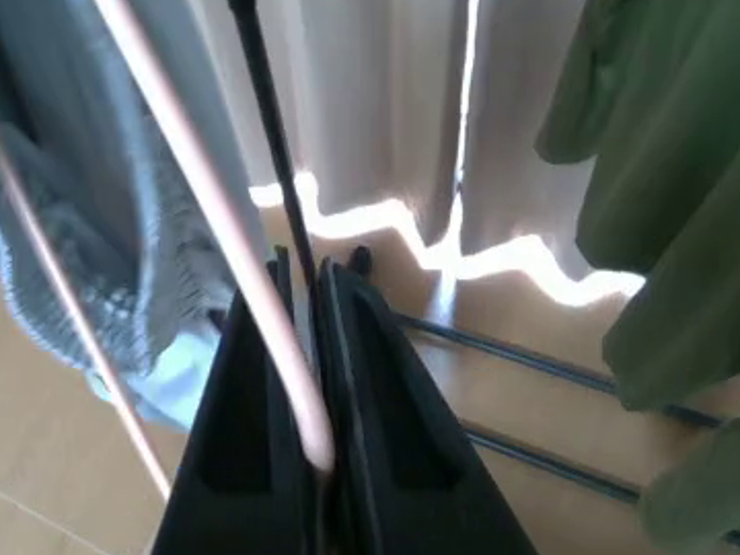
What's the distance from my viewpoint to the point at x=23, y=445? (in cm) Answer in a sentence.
The camera sees the point at x=23, y=445 at a depth of 115.8 cm.
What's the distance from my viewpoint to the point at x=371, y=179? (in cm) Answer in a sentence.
The camera sees the point at x=371, y=179 at a depth of 124.2 cm.
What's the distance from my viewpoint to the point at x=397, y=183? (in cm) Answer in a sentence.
The camera sees the point at x=397, y=183 at a depth of 123.2 cm.
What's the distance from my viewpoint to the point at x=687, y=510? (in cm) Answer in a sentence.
The camera sees the point at x=687, y=510 at a depth of 70.1 cm.
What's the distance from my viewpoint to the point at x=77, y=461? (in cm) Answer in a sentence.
The camera sees the point at x=77, y=461 at a depth of 113.7 cm.
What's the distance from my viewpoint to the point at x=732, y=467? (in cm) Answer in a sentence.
The camera sees the point at x=732, y=467 at a depth of 59.9 cm.
